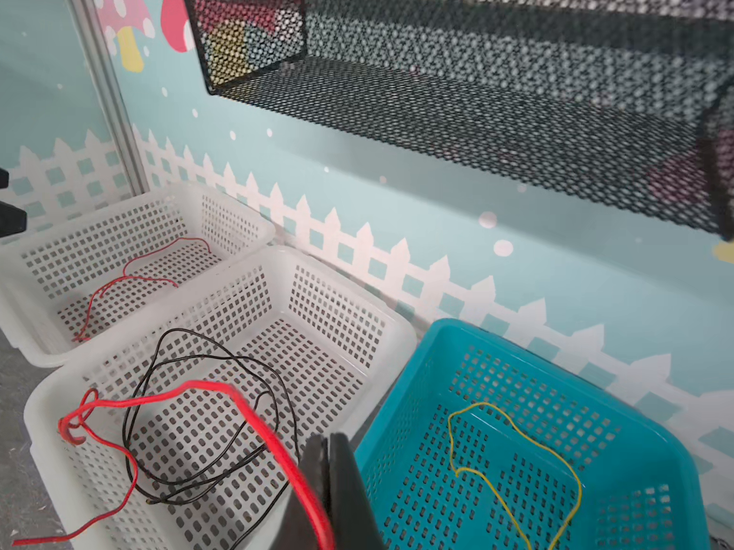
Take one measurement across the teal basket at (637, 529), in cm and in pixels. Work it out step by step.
Actual size ≈ 32.8 cm
Edge pixels: (359, 446), (683, 446)
Size in pixels = 683 - 359 = 324 px
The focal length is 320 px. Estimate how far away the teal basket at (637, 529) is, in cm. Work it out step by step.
Distance = focal length * actual size / size in pixels = 320 * 32.8 / 324 = 32.4 cm
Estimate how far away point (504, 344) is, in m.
0.403
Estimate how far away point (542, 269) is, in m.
0.381
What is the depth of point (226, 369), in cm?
46.3
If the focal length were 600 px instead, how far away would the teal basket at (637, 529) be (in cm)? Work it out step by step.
Distance = focal length * actual size / size in pixels = 600 * 32.8 / 324 = 60.7 cm
